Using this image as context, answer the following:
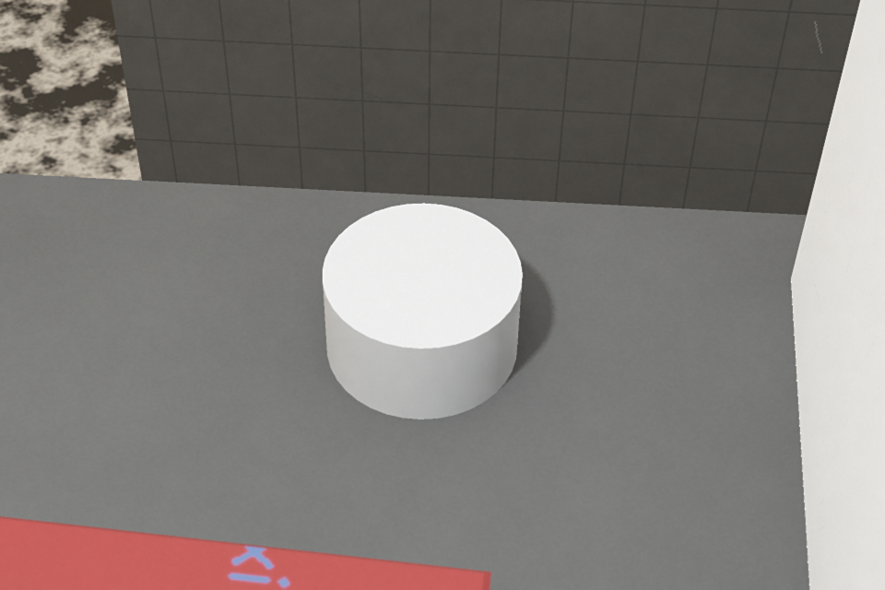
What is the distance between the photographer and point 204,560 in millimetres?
189

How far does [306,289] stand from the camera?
0.334m

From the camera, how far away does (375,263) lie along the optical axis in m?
0.310

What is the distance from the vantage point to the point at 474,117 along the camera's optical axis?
0.796 m

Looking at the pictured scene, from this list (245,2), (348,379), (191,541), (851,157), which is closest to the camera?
(191,541)

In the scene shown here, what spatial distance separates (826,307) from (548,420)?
5.7 cm

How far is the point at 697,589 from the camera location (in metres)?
0.286

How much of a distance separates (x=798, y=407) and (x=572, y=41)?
46.5 cm

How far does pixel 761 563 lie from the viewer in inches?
11.40

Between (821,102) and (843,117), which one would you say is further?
(821,102)

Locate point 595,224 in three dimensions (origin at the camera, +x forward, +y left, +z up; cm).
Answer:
(34.8, -3.3, 1.5)

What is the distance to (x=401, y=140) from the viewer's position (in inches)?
31.91

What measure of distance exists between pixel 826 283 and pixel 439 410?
7.7cm

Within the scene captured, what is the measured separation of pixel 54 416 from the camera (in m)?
0.311

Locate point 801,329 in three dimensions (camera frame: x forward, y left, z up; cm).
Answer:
(31.9, -7.1, -0.7)

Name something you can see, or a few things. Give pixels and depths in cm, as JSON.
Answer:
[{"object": "cylinder", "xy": [421, 310], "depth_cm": 30.2}]

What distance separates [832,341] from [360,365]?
0.087 metres
